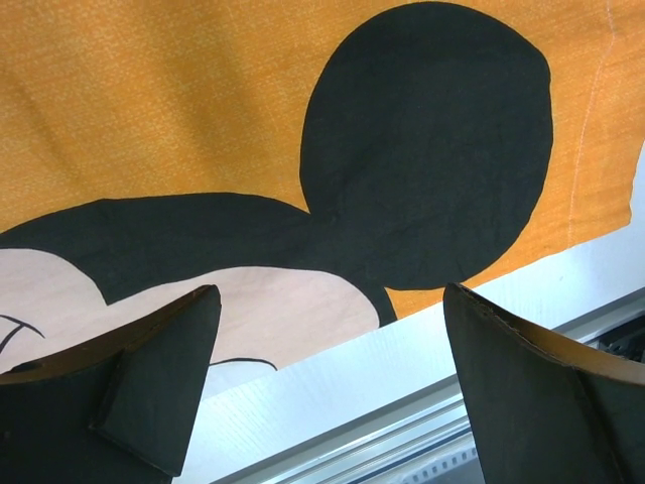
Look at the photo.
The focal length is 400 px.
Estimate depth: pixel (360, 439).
13.0 in.
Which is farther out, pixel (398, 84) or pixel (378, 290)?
Pixel (378, 290).
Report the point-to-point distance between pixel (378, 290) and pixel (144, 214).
5.3 in.
